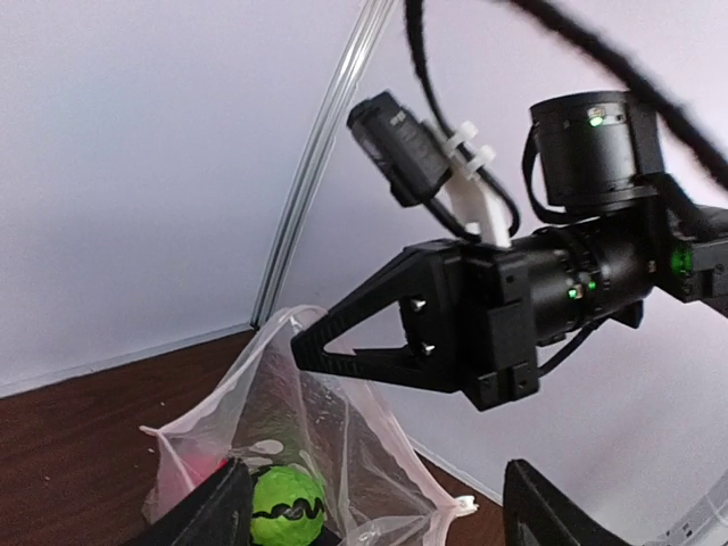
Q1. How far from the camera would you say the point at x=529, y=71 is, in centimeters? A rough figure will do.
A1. 50cm.

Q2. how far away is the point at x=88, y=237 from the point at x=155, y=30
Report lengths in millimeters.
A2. 268mm.

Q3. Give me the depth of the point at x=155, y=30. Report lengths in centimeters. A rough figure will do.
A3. 33cm.

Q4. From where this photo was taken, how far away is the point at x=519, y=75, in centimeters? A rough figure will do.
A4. 50cm.

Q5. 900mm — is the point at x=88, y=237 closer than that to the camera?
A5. Yes.

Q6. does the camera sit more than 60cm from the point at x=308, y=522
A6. No.

